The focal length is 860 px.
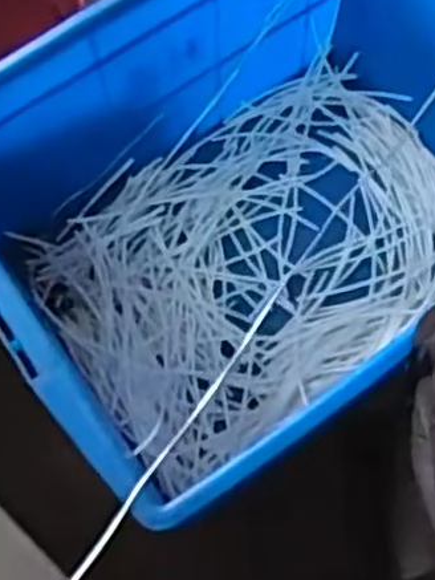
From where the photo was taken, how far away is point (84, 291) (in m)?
0.996

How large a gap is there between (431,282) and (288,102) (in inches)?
11.86

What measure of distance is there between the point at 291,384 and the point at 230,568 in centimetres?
23.4

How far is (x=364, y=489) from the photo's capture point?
2.637 feet

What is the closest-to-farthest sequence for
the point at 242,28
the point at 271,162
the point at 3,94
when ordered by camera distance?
the point at 3,94
the point at 242,28
the point at 271,162

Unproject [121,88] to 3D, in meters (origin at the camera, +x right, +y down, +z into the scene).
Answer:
(-0.102, -0.216, 0.903)

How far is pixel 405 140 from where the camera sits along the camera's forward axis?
1.071m

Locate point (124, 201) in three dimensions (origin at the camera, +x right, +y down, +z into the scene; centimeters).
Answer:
(-11.2, -10.8, 102.8)

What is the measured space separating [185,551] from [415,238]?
1.537ft

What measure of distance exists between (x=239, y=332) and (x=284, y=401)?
9.4cm

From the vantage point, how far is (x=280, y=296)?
3.343ft

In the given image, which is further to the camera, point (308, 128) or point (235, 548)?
point (308, 128)

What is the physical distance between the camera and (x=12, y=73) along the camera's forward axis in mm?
768

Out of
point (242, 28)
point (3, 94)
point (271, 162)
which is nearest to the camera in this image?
point (3, 94)

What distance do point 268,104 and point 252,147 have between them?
6.7cm

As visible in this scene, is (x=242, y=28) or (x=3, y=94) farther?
(x=242, y=28)

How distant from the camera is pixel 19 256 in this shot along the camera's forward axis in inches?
40.57

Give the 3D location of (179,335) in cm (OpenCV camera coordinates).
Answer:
(-4.2, 5.0, 97.9)

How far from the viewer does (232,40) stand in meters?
0.948

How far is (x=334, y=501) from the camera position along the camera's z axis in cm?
80.4

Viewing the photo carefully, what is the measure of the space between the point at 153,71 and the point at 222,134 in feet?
0.670

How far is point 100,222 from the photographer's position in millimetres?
1005

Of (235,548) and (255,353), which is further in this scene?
(255,353)
